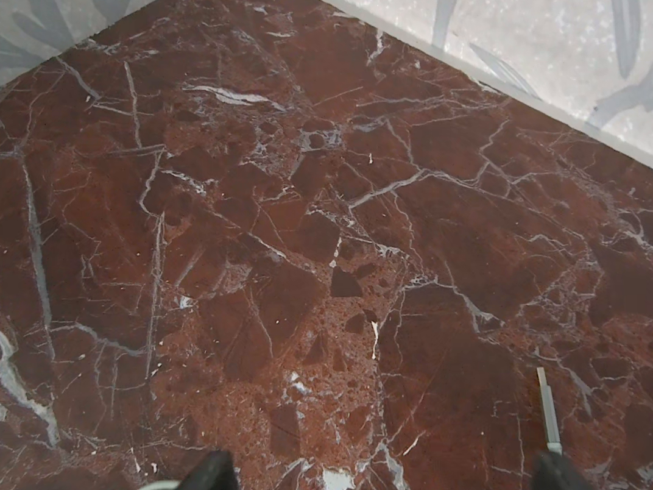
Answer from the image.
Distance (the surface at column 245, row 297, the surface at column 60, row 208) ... 0.204 m
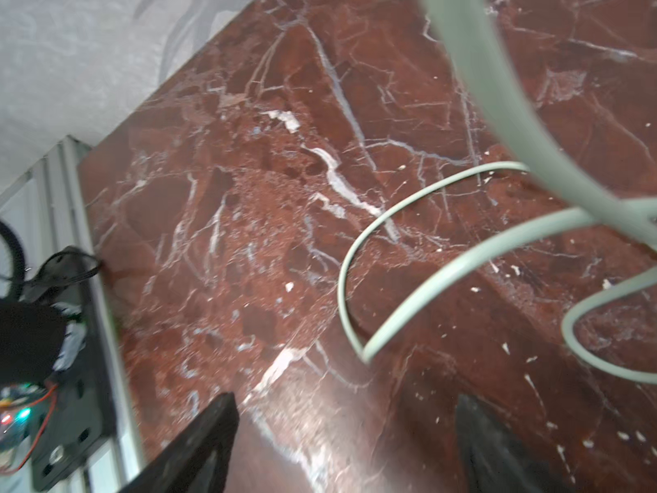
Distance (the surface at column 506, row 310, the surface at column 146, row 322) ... 0.275 m
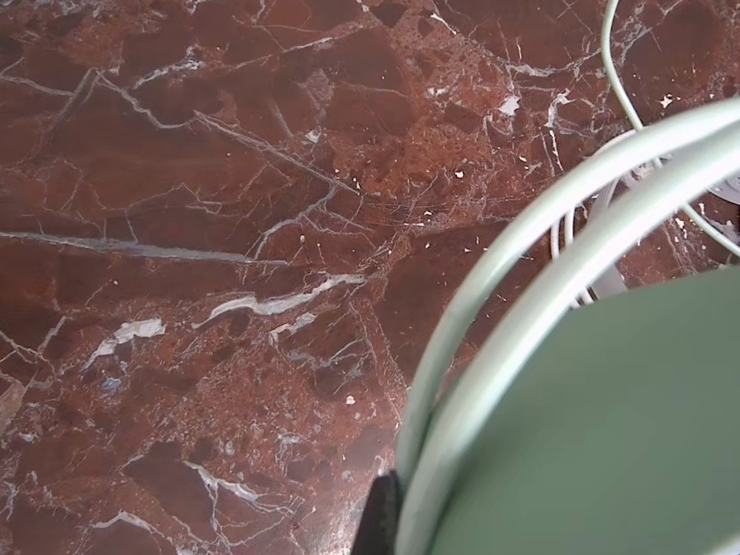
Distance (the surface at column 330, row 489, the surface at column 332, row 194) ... 0.203 m
